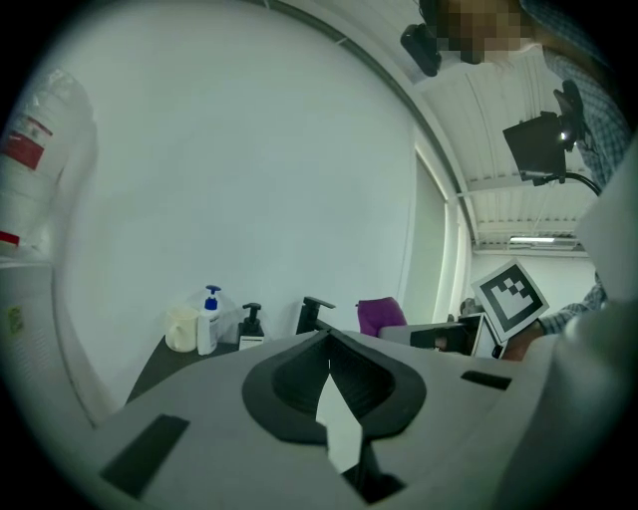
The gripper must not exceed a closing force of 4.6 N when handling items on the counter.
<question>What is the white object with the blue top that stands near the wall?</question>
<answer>A pump bottle</answer>
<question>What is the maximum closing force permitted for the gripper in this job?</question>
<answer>The maximum permitted closing force is 4.6 N.</answer>
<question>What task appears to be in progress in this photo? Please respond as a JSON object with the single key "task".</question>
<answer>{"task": "holding up a black-and-white square marker, possibly for camera calibration or tracking"}</answer>
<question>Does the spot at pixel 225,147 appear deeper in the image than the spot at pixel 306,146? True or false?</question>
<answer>false</answer>
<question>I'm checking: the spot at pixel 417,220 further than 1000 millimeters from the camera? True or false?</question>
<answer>true</answer>
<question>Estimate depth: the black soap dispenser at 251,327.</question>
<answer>about 387 millimeters</answer>
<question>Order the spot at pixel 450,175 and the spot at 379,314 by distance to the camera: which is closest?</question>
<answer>the spot at 379,314</answer>
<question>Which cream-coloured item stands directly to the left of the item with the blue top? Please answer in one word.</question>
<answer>Cup</answer>
